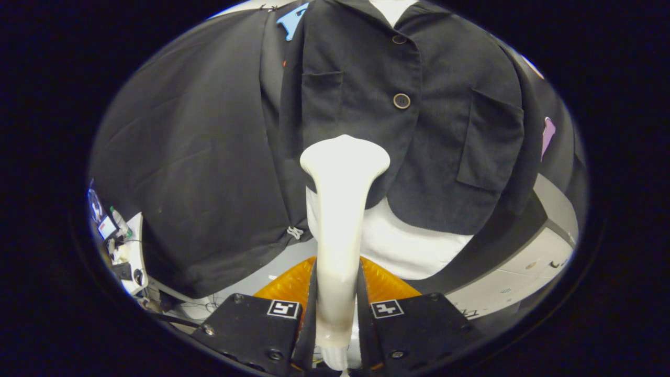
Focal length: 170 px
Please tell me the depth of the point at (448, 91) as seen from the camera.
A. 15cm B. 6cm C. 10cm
A. 15cm
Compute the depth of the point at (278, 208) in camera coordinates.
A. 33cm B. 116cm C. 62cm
B. 116cm
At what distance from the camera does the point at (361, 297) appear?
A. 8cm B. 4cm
A. 8cm
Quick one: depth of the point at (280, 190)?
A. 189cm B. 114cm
B. 114cm
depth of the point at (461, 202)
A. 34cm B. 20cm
B. 20cm
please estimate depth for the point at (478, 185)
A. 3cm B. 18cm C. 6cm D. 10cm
B. 18cm
